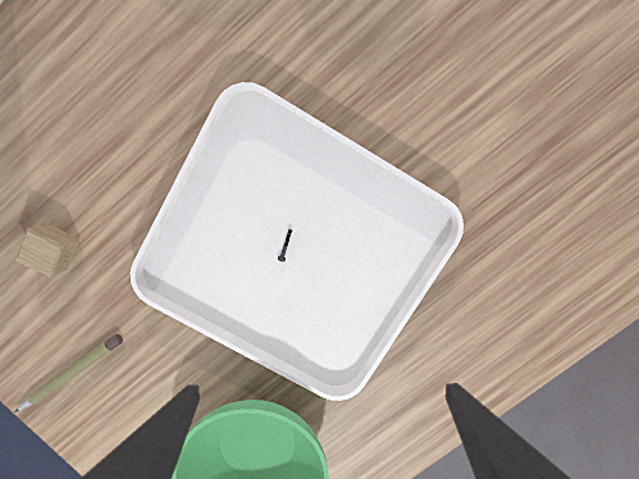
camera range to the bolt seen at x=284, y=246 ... 320 millimetres.
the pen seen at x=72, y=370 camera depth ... 334 millimetres.
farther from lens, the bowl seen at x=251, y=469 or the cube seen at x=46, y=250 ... The bowl.
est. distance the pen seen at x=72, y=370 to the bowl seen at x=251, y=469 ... 148 millimetres.
